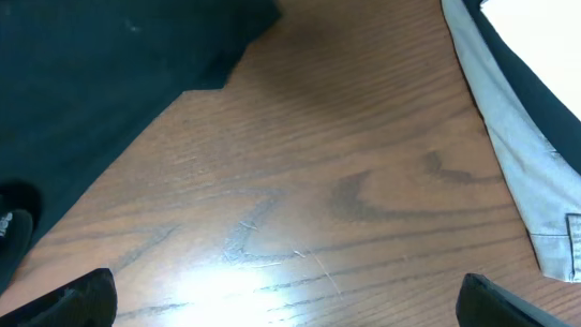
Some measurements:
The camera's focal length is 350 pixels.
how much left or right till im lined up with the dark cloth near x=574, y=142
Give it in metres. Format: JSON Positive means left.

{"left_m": -0.204}

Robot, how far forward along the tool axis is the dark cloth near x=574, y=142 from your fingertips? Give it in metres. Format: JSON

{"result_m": 0.161}

